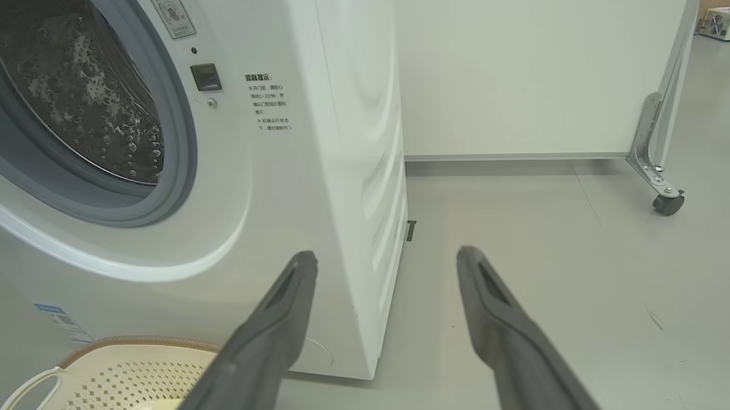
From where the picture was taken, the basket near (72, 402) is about 49.0 cm away.
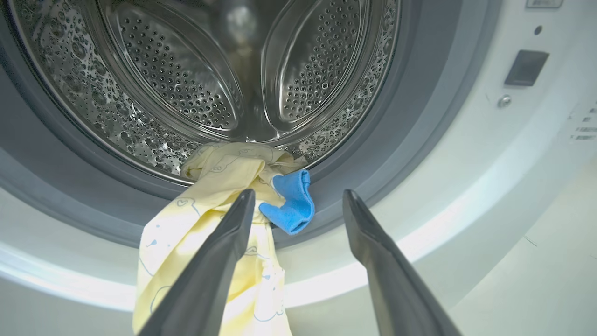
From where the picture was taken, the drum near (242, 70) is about 45.3 cm away.
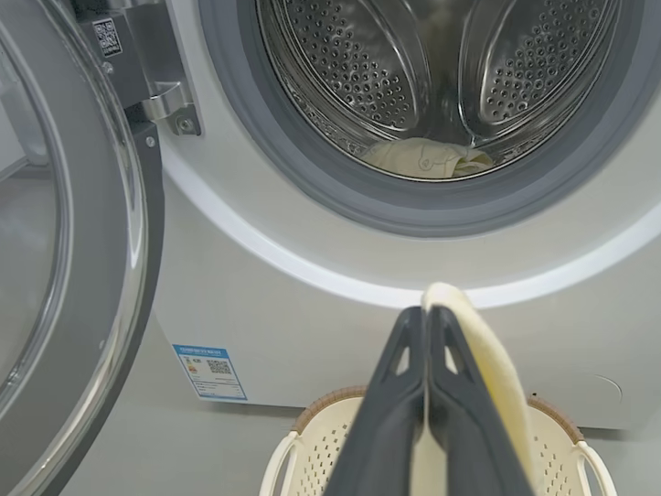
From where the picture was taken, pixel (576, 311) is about 39.1 cm away.
